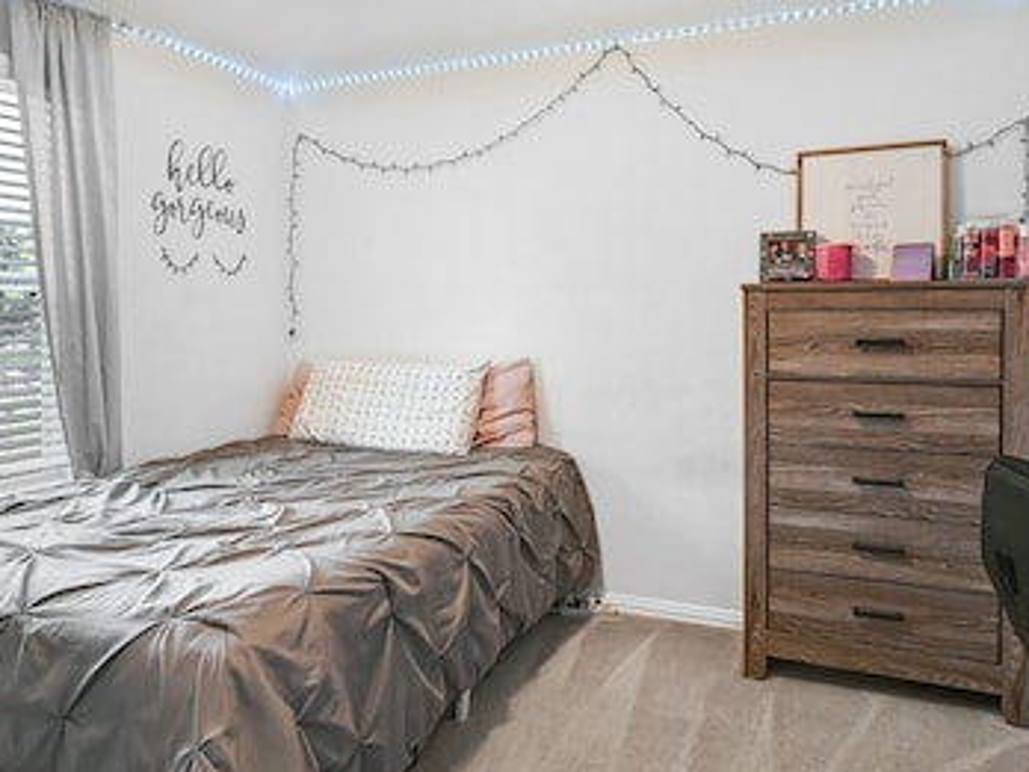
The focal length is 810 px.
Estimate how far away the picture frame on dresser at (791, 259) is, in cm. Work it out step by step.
Opposite edges: (758, 256), (816, 256)
Physical size ≈ 18.7 cm
Size in pixels = 816 − 758 = 58 px
Distance from the camera = focal length × physical size ÷ size in pixels = 810 × 18.7 ÷ 58 = 261.2 cm
